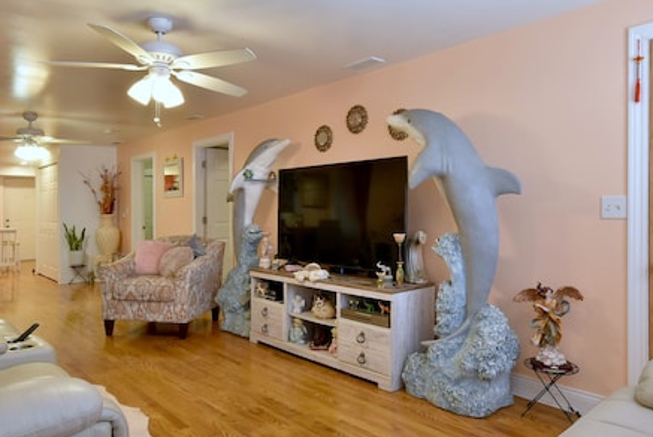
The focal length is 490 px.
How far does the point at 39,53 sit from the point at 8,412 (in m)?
2.89

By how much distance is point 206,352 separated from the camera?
396 centimetres

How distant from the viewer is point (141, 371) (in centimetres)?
347

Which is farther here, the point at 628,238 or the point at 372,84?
the point at 372,84

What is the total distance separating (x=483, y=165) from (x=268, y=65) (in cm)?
180

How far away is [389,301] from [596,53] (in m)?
1.87

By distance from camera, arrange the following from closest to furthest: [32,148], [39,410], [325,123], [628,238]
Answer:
[39,410] → [628,238] → [325,123] → [32,148]

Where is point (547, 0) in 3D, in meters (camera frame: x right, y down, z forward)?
(1.20, -1.18, 2.64)

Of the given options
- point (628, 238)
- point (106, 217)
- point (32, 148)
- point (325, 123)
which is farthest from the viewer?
point (106, 217)

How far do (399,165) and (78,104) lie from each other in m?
3.47

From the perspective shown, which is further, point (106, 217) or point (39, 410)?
point (106, 217)

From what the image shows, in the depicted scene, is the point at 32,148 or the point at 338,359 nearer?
the point at 338,359

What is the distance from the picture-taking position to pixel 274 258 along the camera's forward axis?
182 inches

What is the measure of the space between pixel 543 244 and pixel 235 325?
276 cm

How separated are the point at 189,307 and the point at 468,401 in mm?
2542

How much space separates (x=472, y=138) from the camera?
3.26m

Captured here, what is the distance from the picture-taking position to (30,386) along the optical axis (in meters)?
1.34

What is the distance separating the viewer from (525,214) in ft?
9.94

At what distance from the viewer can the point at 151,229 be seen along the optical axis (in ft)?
25.2

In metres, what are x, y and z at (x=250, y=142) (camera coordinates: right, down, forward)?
(-0.82, -0.81, 5.15)

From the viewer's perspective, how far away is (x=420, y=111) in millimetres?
3017

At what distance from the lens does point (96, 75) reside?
382 centimetres

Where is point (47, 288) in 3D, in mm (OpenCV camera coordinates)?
(-4142, 1025, 7123)
